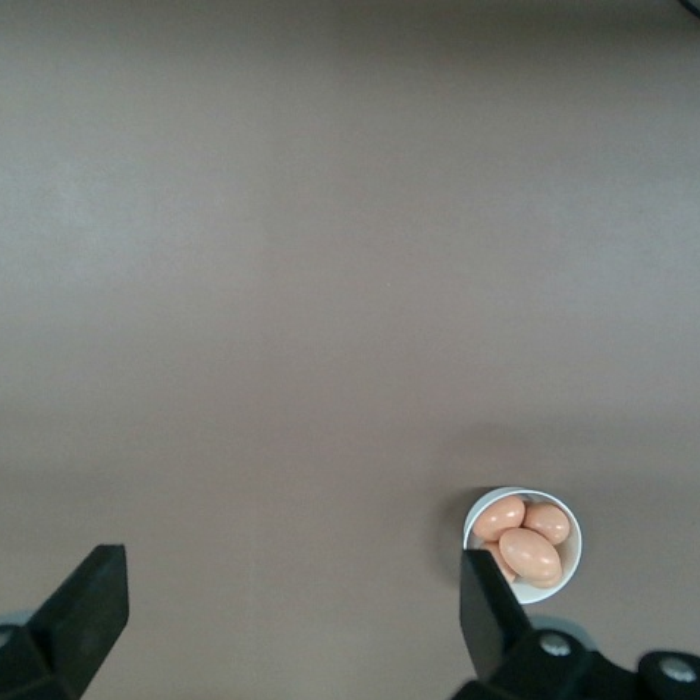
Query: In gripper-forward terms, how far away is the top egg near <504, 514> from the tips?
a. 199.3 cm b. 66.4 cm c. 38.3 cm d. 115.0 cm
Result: c
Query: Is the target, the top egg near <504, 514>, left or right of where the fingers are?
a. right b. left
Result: a
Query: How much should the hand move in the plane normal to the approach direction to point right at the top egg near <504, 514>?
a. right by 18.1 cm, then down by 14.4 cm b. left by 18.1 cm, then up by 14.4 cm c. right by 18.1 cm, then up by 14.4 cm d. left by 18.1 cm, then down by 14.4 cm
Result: a
